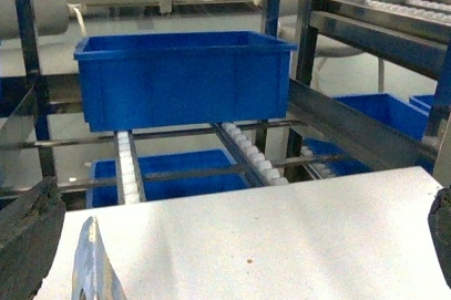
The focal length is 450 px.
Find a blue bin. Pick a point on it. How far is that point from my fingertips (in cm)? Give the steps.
Where the fingertips would meet: pixel (246, 193), depth: about 10.1 cm
Blue bin: pixel (248, 84), depth: about 93.7 cm
Ahead = object depth - fingertip depth = 93.7 - 10.1 = 83.6 cm
Right of the fingertips: about 7.8 cm
Down from the fingertips: about -4.0 cm
Straight-line distance = sqrt(ahead^2 + right^2 + down^2) = sqrt(83.6^2 + 7.8^2 + (-4.0)^2) = 84.1 cm
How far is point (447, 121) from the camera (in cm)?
60.7
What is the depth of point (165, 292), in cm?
41.6
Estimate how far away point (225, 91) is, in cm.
93.2
